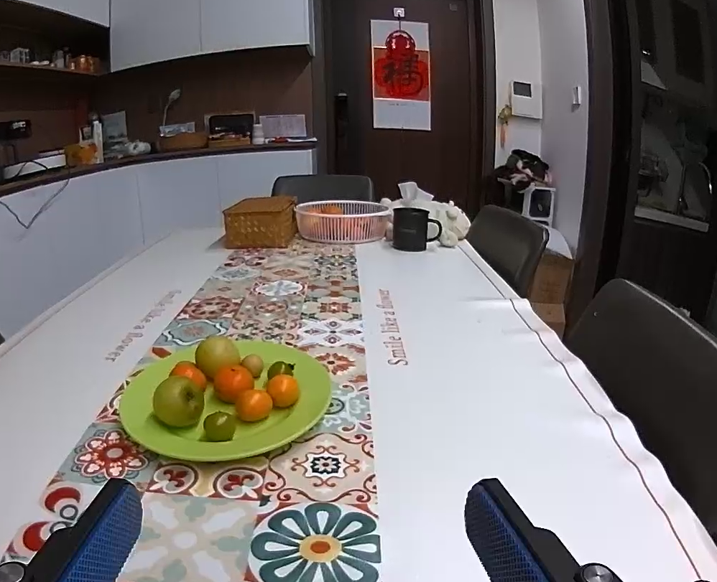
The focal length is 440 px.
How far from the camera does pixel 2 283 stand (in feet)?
3.387

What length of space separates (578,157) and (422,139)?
36.29 inches

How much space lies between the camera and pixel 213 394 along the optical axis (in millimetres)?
440

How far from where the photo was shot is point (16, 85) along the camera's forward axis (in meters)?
1.423

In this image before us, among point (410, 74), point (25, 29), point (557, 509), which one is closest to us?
point (557, 509)

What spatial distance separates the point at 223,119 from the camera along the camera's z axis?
7.032 ft

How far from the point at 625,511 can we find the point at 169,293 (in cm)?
76.3

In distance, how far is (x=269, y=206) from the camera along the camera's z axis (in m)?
1.098

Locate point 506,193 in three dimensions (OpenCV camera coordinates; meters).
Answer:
(0.797, -0.538, 2.264)

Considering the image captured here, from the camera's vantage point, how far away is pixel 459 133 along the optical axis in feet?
8.028

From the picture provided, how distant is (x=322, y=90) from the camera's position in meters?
2.190

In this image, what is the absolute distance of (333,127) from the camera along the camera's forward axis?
2.382 m

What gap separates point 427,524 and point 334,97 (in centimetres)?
242.2

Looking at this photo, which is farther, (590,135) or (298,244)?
(590,135)

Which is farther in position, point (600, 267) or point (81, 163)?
point (600, 267)

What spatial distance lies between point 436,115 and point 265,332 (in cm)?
218.5

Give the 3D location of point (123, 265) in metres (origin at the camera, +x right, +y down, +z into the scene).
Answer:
(-0.553, -0.074, 0.950)

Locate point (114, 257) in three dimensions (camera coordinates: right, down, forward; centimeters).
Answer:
(-107.3, -18.0, 176.2)

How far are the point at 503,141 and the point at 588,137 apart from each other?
599mm

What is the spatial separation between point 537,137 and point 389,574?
2489 mm

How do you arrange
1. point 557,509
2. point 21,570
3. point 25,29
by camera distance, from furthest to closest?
point 25,29
point 557,509
point 21,570

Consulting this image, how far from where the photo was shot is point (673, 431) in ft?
1.247

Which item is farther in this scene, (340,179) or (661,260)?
(661,260)
